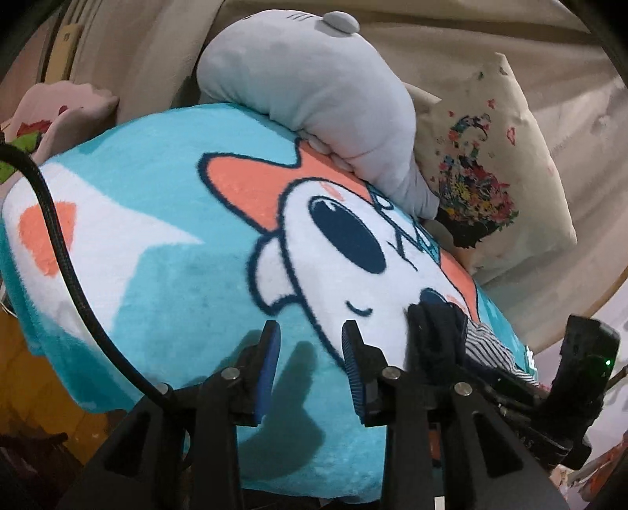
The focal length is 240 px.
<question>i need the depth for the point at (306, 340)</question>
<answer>approx. 140 millimetres</answer>
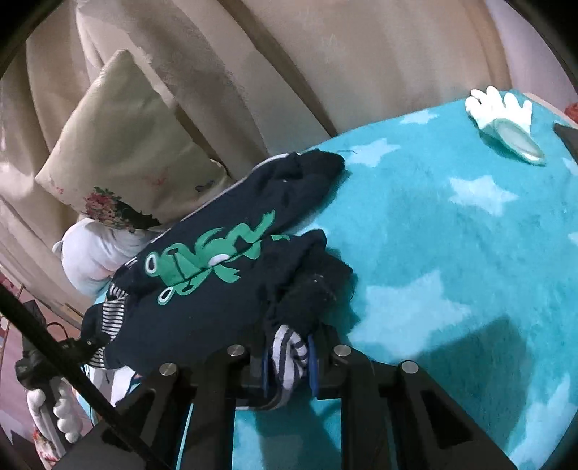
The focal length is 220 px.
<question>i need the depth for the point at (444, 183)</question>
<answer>approx. 129 millimetres</answer>
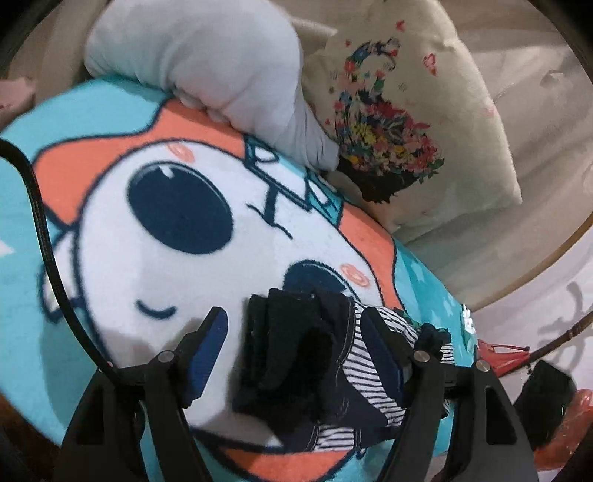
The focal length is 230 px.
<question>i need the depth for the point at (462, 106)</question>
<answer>approx. 165 millimetres</answer>
